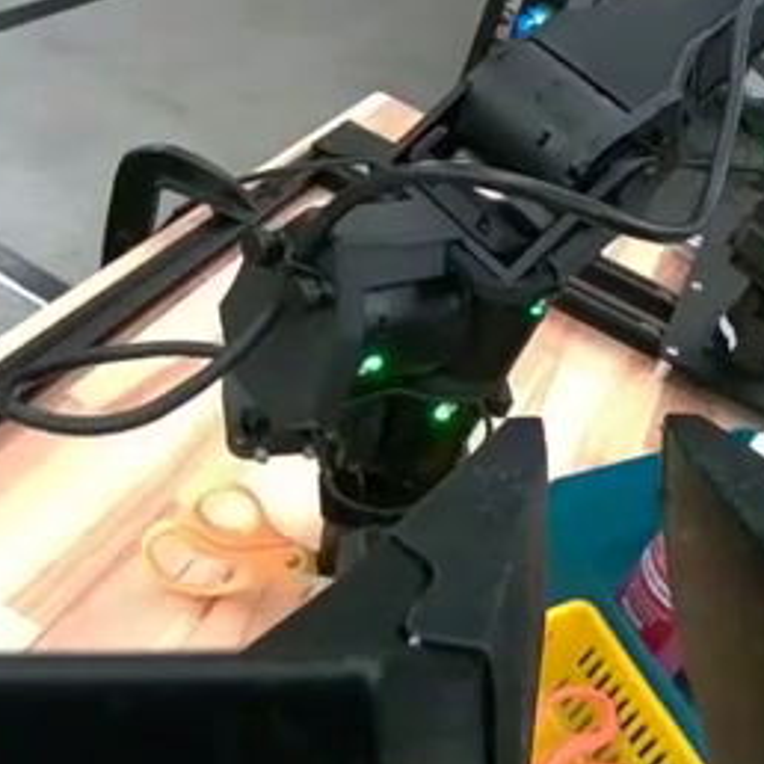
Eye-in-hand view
For my lab report, what is the width of the orange-handled scissors at (214, 558)?
(A) 0.13 m (B) 0.03 m (C) 0.06 m
(C) 0.06 m
